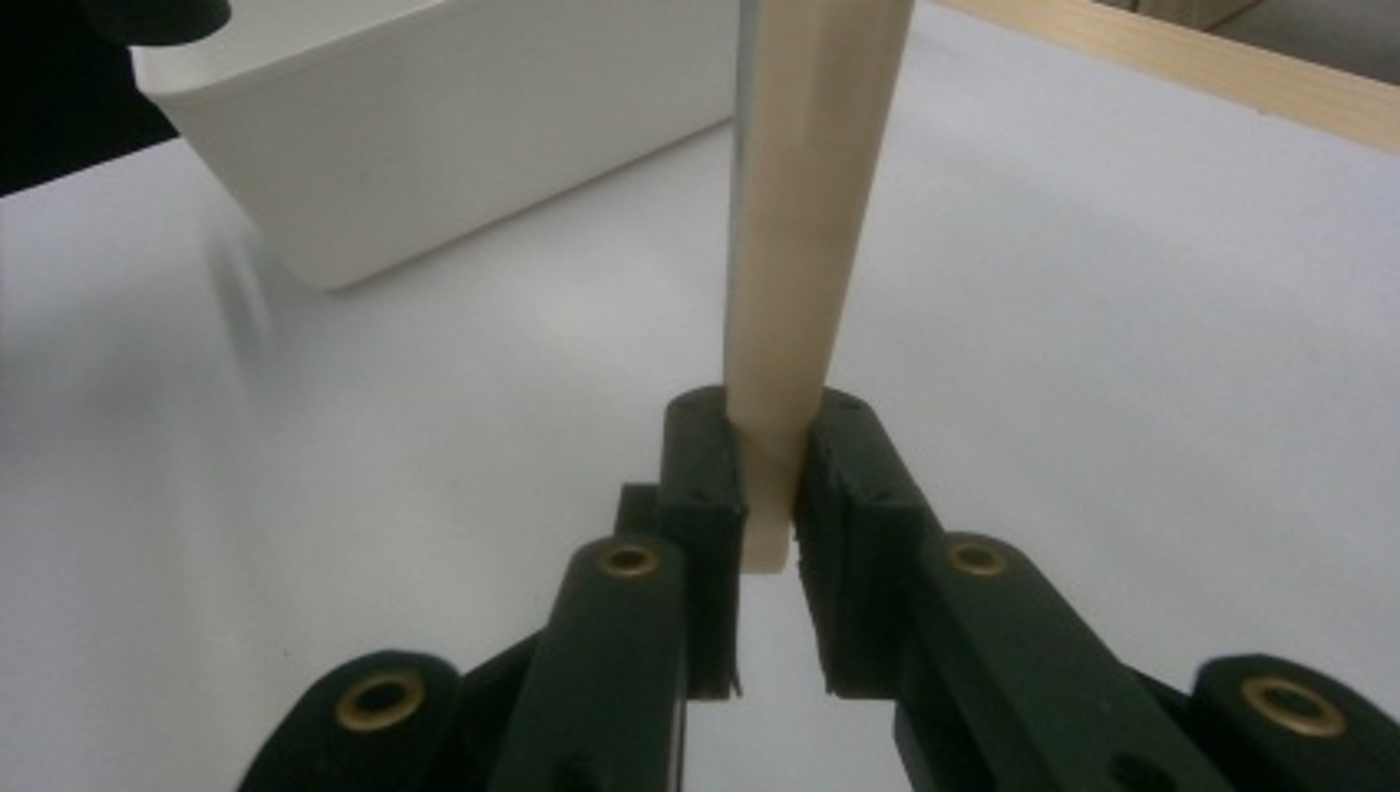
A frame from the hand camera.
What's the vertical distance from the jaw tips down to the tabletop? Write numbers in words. Nine centimetres
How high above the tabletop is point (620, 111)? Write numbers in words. Three centimetres
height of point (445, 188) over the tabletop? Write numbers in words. Three centimetres
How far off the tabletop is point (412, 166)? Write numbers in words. Four centimetres
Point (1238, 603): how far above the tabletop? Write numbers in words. Zero centimetres
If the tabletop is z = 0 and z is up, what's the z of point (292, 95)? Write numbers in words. Eight centimetres
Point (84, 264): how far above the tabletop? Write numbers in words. Zero centimetres
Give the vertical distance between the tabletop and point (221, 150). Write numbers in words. Seven centimetres
